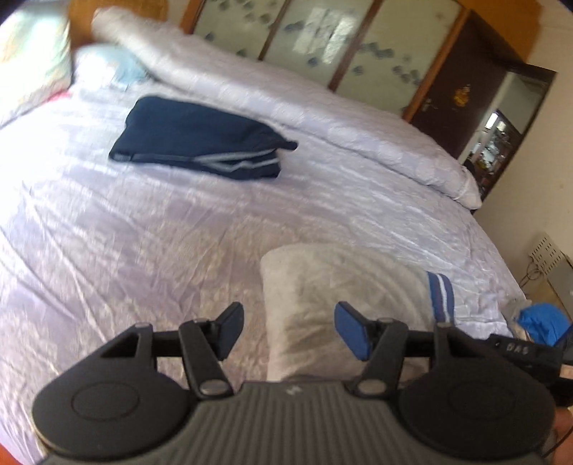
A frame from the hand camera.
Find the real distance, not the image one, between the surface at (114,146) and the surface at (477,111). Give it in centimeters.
As the crow flies, the surface at (114,146) to the surface at (477,111) is 311.3 cm.
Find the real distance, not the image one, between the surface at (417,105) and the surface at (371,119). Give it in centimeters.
As the crow flies, the surface at (417,105) to the surface at (371,119) is 126.9 cm.
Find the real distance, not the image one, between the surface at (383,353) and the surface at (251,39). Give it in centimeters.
As the crow flies, the surface at (383,353) to the surface at (251,39) is 234.2 cm.
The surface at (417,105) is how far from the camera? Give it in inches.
The surface at (417,105) has a depth from the camera of 76.1 in.
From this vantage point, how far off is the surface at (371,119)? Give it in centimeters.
The range from the camera to the surface at (371,119) is 111.3 cm.
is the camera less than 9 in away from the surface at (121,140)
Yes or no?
no
